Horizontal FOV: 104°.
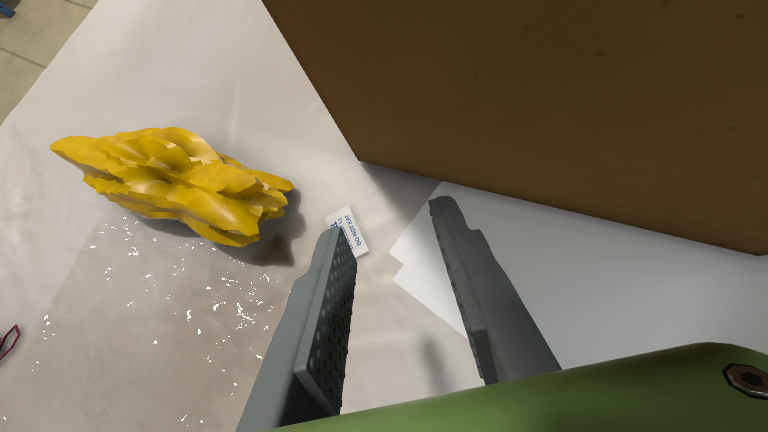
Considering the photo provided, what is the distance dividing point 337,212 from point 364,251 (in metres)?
0.042

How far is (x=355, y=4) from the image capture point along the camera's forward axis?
11.2cm

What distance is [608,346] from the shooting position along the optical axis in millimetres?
198

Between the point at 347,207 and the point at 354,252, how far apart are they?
4.0cm

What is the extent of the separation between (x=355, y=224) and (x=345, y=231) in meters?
0.010

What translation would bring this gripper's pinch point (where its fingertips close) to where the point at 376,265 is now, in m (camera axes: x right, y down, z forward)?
(-0.009, 0.037, 0.097)

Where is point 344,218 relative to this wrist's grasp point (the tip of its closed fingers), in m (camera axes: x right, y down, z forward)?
(-0.036, 0.000, 0.108)

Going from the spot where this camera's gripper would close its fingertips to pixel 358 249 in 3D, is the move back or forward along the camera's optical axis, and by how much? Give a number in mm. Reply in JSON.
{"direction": "forward", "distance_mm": 100}

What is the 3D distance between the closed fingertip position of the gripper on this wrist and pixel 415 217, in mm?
103

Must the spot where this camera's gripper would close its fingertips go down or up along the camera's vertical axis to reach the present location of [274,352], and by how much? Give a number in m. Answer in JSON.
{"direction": "down", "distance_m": 0.033}

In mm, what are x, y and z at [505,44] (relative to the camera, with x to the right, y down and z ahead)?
(43, -60, 106)

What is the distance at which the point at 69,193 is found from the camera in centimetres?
32.6

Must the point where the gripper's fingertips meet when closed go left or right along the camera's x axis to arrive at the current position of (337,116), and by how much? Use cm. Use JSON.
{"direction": "left", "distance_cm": 3.4}

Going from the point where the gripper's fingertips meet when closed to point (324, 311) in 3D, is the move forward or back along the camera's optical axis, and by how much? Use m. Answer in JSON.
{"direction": "back", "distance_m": 0.057}

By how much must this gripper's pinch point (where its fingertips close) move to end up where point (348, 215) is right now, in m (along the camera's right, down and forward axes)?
(-0.033, -0.003, 0.108)

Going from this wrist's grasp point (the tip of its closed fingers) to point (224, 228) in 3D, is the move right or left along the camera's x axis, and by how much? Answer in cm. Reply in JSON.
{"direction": "left", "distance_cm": 12.1}

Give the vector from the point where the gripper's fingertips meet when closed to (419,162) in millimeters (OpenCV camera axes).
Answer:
(24, -43, 80)

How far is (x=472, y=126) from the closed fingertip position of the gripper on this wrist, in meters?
0.068

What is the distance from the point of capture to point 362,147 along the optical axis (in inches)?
9.27

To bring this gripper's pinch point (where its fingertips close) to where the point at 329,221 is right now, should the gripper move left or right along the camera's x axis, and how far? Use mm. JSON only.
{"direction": "left", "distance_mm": 49}
